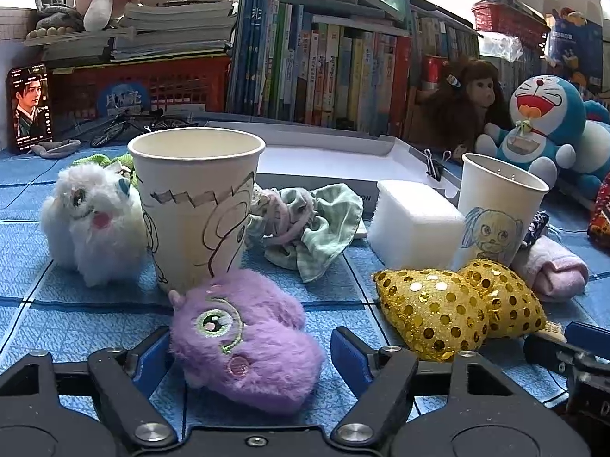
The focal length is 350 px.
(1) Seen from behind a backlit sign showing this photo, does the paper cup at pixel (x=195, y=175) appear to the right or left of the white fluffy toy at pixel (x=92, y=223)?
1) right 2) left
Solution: 2
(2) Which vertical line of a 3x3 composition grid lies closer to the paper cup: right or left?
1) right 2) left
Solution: 2
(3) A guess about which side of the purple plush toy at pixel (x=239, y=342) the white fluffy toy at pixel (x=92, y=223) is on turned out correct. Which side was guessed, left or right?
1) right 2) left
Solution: 2
